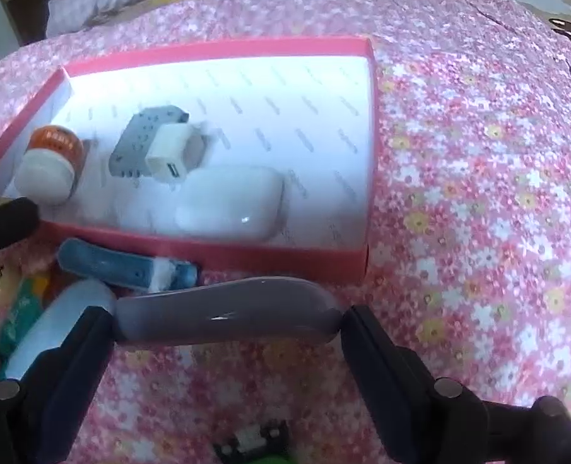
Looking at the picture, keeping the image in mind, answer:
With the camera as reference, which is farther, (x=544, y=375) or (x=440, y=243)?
(x=440, y=243)

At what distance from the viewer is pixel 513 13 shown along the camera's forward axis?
0.377m

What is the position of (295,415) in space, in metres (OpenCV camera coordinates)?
(0.006, 0.077, 0.152)

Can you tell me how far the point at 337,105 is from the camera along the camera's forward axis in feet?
0.827

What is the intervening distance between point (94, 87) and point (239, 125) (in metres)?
0.167

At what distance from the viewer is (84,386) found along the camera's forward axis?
8.1 centimetres

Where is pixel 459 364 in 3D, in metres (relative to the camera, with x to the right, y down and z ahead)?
(0.077, 0.058, 0.151)

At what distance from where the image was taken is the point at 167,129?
22.1 centimetres

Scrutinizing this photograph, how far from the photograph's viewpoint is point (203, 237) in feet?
0.617

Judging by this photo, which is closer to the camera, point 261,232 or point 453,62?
point 261,232

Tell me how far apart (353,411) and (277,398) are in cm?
3.3

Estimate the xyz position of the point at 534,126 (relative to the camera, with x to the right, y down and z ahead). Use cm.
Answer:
(17.3, -6.7, 21.9)

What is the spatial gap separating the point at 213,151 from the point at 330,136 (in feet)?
0.244

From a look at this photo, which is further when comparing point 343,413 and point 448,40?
point 448,40

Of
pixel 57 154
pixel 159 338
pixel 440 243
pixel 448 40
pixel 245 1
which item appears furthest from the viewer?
pixel 245 1

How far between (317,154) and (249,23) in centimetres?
27.1

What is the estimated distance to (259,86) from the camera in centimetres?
27.5

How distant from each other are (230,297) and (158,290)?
0.078 meters

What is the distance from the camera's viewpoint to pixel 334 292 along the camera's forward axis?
0.181 m

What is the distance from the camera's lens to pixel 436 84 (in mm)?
262

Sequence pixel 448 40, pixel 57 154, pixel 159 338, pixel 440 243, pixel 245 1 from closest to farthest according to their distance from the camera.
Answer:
1. pixel 159 338
2. pixel 440 243
3. pixel 57 154
4. pixel 448 40
5. pixel 245 1

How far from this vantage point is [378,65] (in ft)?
0.898

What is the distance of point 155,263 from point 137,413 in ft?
0.241
